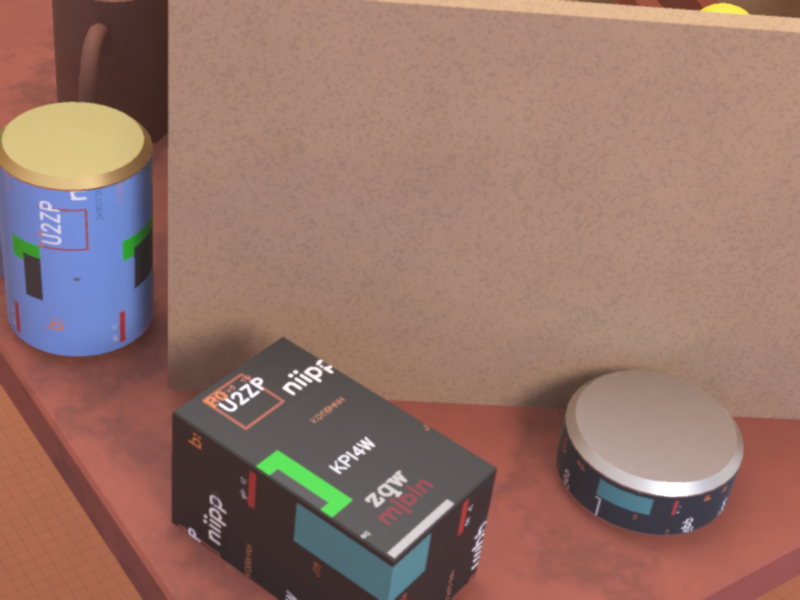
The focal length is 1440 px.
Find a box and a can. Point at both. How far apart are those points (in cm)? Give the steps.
Box: pixel (325, 485), depth: about 58.0 cm
Can: pixel (648, 452), depth: about 66.4 cm
Gap across the image: about 14.5 cm
Depth gap = 66.4 - 58.0 = 8.4 cm
Distance = sqrt(gap across the image^2 + depth gap^2) = sqrt(14.5^2 + 8.4^2) = 16.8 cm
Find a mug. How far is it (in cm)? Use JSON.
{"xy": [114, 57], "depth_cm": 83.5}
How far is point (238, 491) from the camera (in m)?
0.600
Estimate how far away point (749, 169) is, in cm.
64.7
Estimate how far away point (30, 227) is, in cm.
67.5
